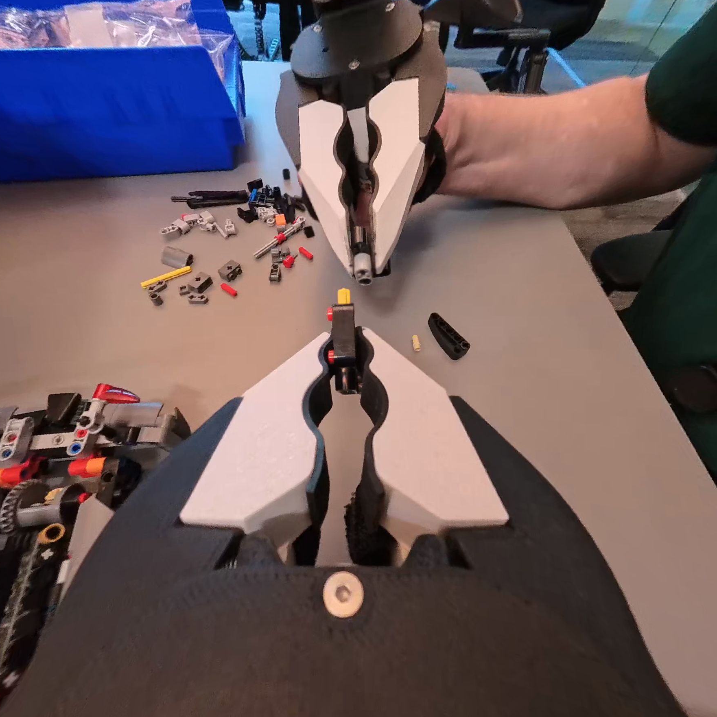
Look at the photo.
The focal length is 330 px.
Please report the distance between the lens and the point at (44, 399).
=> 204 millimeters.
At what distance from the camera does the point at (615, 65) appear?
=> 2608 millimeters.
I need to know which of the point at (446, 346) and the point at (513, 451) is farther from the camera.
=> The point at (446, 346).
